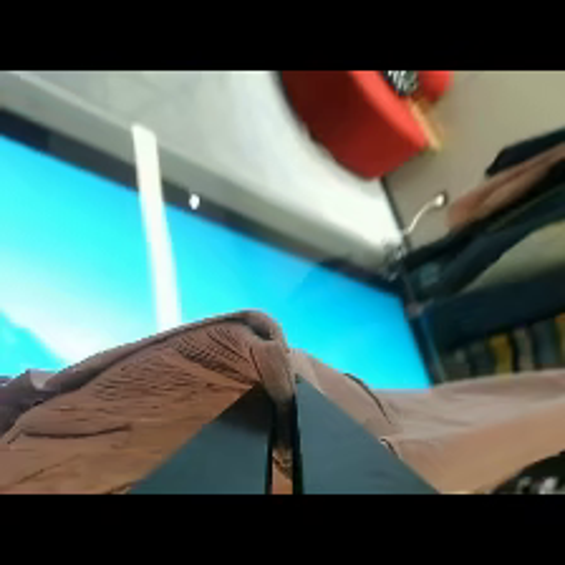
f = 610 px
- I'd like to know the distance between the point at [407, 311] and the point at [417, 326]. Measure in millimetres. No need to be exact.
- 38 millimeters
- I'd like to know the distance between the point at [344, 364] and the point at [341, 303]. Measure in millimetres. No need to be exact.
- 146 millimeters
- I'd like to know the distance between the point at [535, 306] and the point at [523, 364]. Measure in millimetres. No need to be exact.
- 119 millimeters
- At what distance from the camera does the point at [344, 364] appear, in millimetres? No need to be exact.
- 939 millimeters
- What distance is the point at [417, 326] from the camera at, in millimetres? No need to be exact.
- 1262 millimeters
